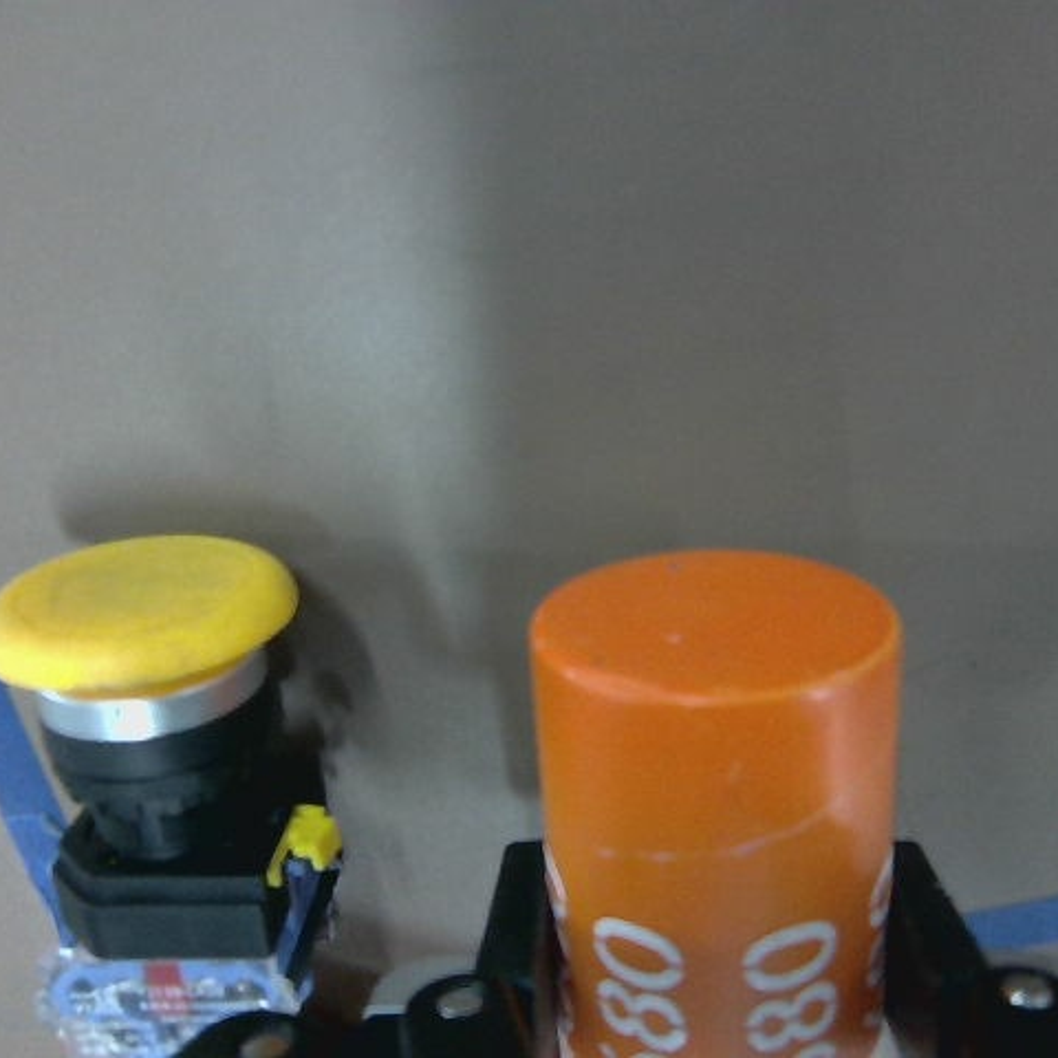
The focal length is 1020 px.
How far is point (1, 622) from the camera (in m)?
0.129
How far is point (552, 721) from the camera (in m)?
0.121
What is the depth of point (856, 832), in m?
0.118
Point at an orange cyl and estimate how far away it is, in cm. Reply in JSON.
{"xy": [713, 748], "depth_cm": 11.0}
